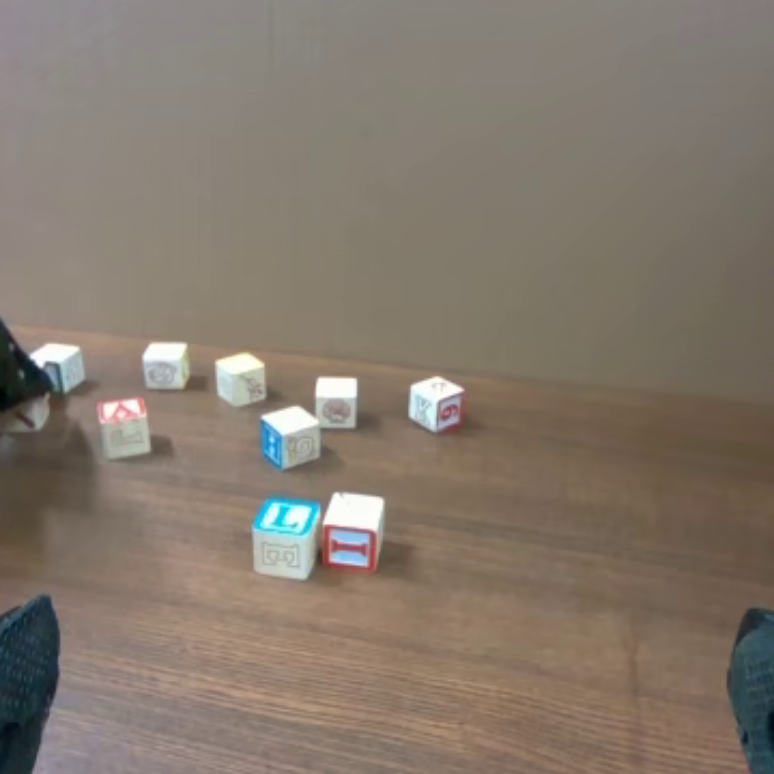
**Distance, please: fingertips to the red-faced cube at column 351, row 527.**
28.6 centimetres

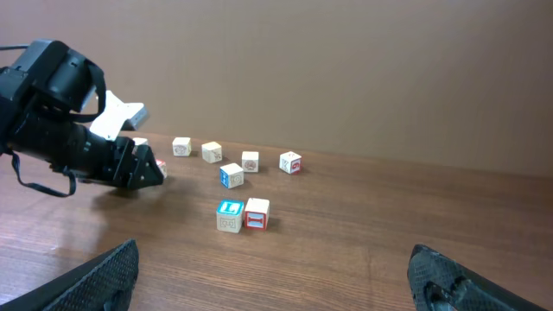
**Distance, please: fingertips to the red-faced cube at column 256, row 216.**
28.8 centimetres

